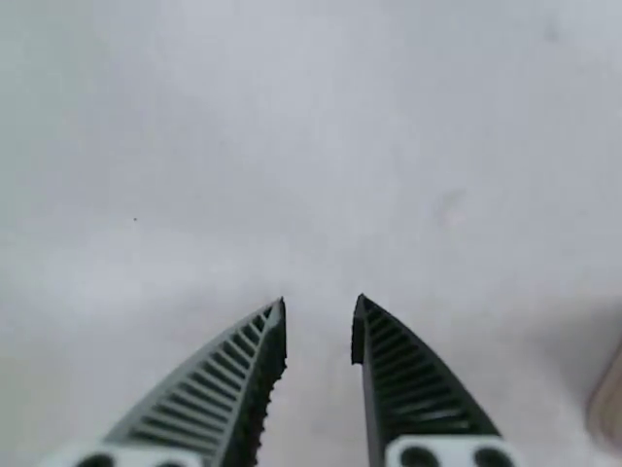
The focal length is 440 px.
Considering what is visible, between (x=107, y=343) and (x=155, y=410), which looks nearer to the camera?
(x=155, y=410)

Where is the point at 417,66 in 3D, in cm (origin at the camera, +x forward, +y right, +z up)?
(13.9, 3.4, 5.3)

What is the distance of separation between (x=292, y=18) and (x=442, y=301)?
0.342ft

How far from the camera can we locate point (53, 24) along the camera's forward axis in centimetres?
13.3

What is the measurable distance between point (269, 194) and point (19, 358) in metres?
0.10

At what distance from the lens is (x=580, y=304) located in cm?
15.4

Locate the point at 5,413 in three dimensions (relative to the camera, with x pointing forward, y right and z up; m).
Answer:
(0.155, -0.108, -0.063)

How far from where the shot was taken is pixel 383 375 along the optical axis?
0.10 meters

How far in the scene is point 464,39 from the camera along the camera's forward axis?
138 mm

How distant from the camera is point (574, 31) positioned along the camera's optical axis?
0.14 meters

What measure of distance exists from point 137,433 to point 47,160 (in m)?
0.10

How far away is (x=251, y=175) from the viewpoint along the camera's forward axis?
5.62 inches

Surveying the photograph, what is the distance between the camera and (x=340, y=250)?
0.485 ft

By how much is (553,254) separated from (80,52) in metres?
0.17

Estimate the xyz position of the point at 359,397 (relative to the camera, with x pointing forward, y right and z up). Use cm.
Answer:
(15.8, 1.7, -5.8)

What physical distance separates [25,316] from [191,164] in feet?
0.25

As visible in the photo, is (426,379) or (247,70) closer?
(426,379)

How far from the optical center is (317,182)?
0.472 feet

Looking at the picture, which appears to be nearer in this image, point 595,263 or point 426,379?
point 426,379

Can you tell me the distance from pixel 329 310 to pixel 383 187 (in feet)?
0.15

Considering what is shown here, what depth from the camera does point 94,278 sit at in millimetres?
147
